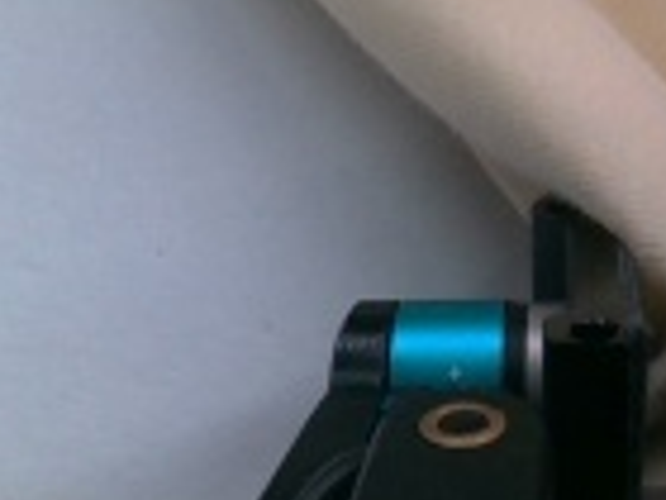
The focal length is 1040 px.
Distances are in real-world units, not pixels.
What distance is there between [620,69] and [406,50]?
2.3 centimetres

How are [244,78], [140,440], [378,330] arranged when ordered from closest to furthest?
1. [378,330]
2. [140,440]
3. [244,78]

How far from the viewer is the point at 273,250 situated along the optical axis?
4.71 inches

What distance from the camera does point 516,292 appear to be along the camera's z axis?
0.350 ft

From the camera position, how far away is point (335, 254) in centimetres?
11.9

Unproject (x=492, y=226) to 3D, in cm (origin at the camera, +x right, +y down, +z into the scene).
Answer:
(1.8, -0.3, 11.5)

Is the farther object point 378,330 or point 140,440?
point 140,440

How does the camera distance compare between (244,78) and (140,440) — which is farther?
(244,78)

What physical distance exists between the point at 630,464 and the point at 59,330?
0.07 meters

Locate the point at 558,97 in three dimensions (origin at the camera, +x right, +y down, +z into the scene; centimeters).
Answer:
(2.1, -1.4, 9.5)

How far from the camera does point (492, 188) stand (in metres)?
0.12

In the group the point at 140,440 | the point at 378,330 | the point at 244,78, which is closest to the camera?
the point at 378,330

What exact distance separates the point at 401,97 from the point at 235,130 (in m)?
0.02

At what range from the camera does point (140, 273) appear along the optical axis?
0.392 feet

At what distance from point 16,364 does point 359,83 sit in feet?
0.16

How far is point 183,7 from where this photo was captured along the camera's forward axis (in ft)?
0.46

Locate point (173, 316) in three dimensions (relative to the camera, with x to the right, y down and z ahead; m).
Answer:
(-0.016, 0.007, 0.116)

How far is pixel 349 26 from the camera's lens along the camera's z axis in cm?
12.2

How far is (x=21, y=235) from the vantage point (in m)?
0.12

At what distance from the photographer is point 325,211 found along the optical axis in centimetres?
12.2

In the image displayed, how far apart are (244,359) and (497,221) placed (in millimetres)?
31
